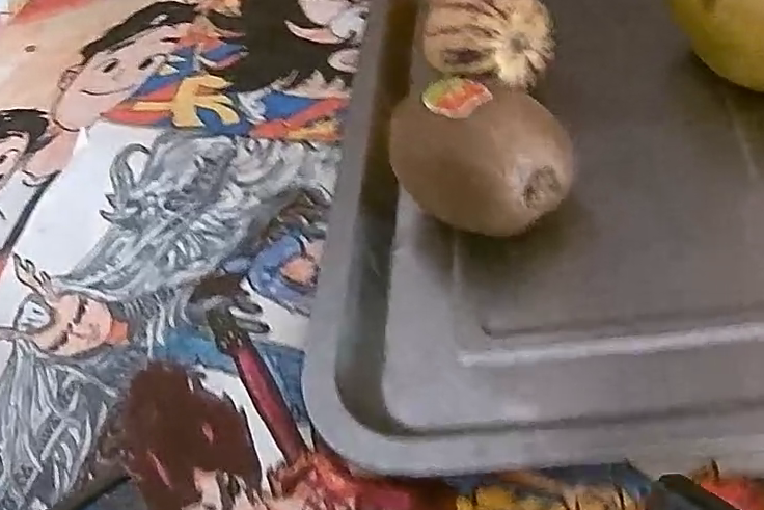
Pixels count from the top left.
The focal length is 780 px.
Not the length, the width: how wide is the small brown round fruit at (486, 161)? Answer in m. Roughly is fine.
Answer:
0.06 meters
